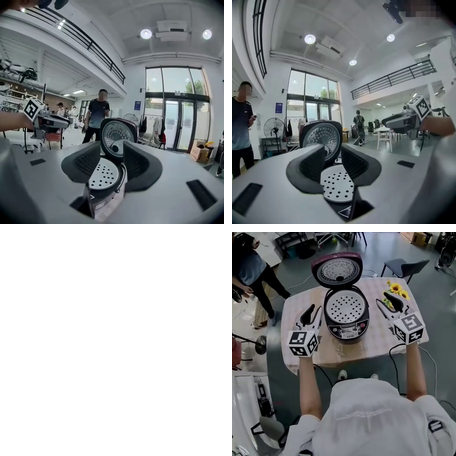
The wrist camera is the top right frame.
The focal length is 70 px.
So how far away from us is the upright lid near (320, 136) in this picture? [cm] Digits only. -> 35
Estimate how far the upright lid near (320, 136) lies from point (288, 61) in the physical scene. [cm] Digits only. -> 480
Let me check the distance from point (307, 80) to point (373, 67). [cm] Digits only. -> 480
Is it point (288, 61) or point (346, 88) that's closer to the camera? -> point (288, 61)
How distant is point (346, 88) from point (330, 77)? [cm] Digits only. -> 154
Which sits closer to the camera, point (307, 80) or point (373, 67), in this frame? -> point (307, 80)
